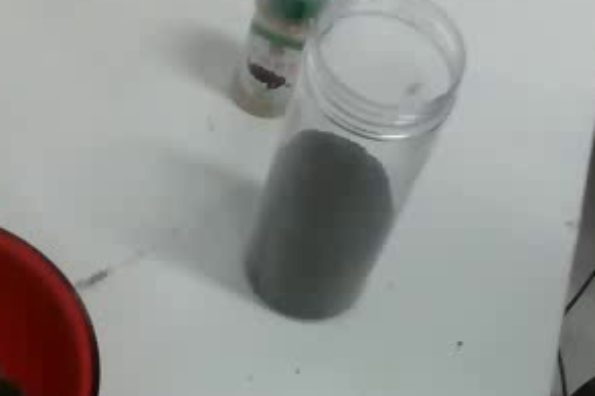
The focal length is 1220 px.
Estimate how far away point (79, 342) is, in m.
0.53
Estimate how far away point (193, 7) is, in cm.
68.7
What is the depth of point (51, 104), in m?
0.65
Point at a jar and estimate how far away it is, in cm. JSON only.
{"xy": [375, 95], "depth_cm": 46.2}
